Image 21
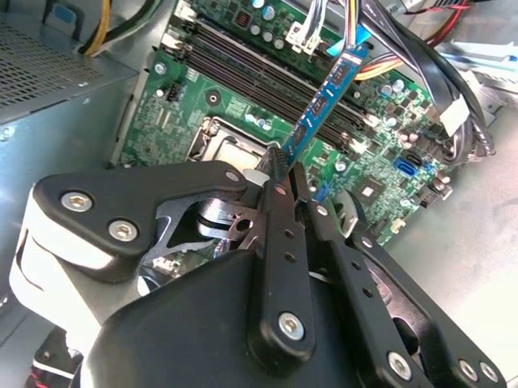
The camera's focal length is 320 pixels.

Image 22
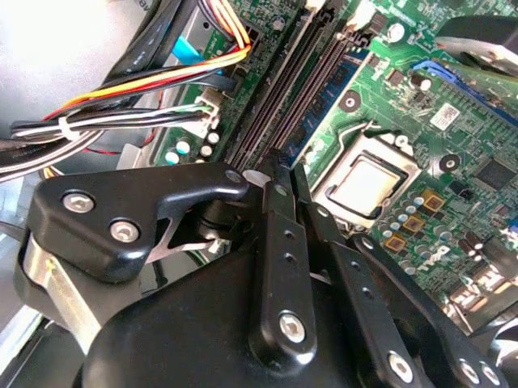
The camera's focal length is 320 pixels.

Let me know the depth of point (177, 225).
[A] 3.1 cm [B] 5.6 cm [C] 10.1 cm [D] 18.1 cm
[C] 10.1 cm
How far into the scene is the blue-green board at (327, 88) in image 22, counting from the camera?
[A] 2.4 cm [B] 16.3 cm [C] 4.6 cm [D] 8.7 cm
[B] 16.3 cm
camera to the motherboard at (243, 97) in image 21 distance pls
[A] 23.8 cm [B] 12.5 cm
[A] 23.8 cm
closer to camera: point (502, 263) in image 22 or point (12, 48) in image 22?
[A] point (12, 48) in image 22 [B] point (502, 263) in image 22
[A] point (12, 48) in image 22
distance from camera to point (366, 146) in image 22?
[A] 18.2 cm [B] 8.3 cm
[A] 18.2 cm
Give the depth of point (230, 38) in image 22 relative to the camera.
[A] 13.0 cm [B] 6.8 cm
[A] 13.0 cm
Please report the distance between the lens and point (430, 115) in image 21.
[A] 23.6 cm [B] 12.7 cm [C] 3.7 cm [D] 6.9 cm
[A] 23.6 cm
